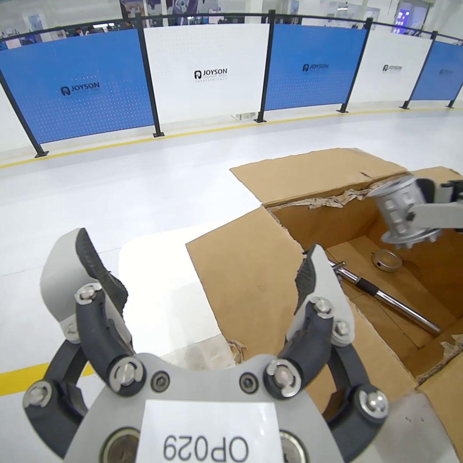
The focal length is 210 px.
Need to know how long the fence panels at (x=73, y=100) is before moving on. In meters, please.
Roughly 1.39 metres.
